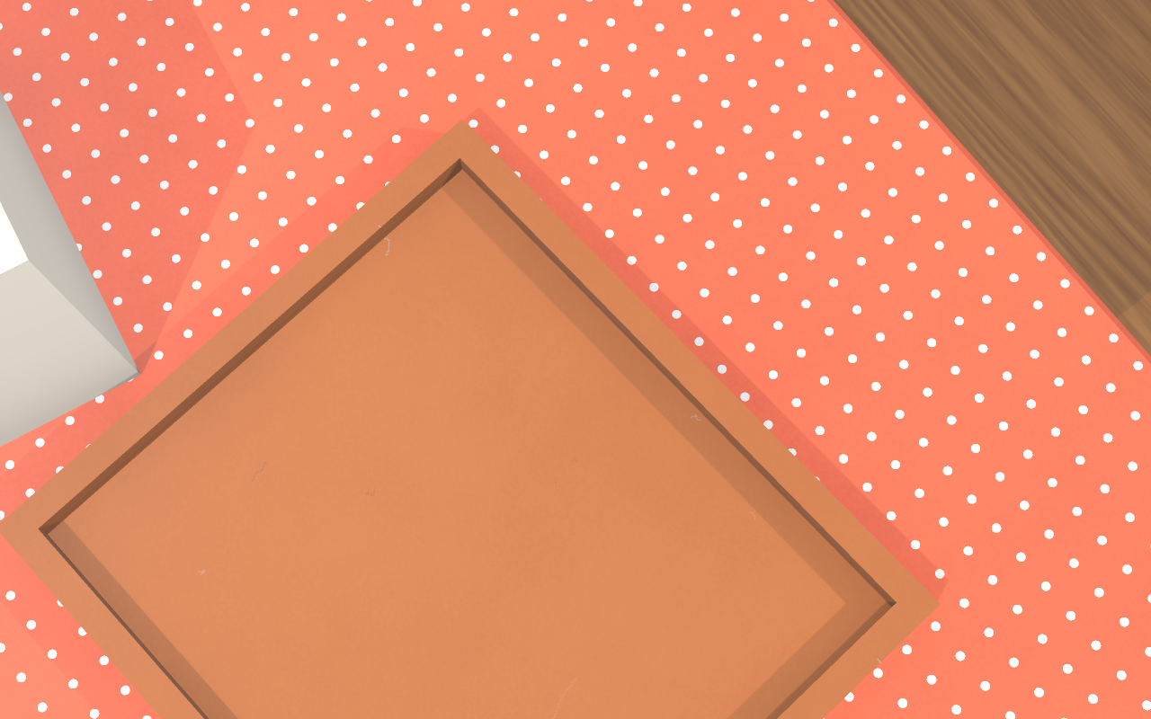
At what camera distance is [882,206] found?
0.446 meters

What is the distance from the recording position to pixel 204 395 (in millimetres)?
435

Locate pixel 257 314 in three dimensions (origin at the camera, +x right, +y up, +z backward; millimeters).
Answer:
(-70, 10, -432)

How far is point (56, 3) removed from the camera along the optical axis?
0.463 m

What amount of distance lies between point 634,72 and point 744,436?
9.2cm

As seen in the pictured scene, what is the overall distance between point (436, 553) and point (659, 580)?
0.159ft

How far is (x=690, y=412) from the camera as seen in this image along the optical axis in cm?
43.2

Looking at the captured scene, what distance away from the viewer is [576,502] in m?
0.428

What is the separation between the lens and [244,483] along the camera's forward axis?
43.0 centimetres

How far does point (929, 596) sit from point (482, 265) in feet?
0.399

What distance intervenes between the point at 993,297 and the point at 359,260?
0.466 ft

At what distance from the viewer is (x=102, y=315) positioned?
1.401 ft

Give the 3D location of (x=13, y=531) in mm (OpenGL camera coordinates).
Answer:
(-120, -37, -421)

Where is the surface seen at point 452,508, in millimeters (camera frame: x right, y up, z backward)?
(-27, -32, -428)

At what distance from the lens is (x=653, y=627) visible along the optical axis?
42.1 centimetres

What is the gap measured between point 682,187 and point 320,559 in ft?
0.382

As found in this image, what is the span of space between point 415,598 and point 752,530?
0.242ft

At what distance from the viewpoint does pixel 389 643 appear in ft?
1.382
